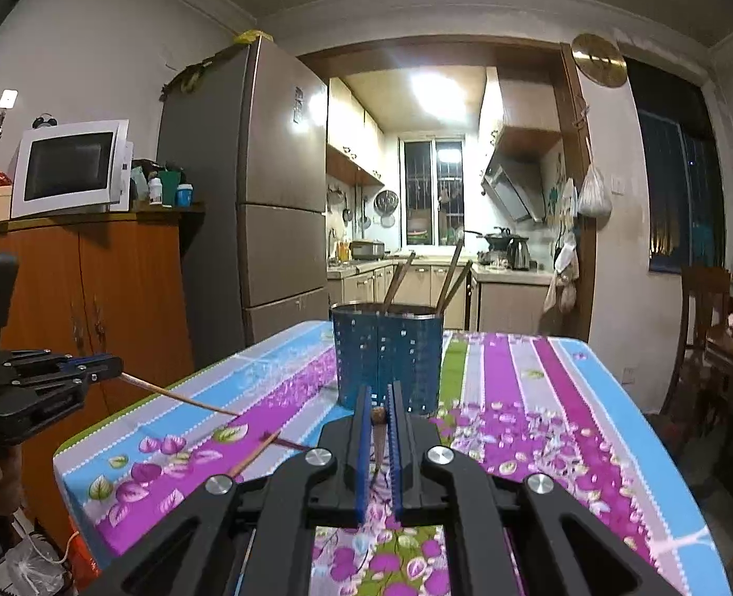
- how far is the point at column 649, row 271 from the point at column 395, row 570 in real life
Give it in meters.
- ~1.791 meters
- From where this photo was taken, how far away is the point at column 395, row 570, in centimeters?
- ~17.7 centimeters
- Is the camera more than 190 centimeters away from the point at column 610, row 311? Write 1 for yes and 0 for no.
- 0
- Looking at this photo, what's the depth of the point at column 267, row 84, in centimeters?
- ~96.7 centimeters
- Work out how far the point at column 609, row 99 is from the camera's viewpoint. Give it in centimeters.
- ~107.4 centimeters
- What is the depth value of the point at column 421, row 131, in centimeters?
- ~340.7 centimeters
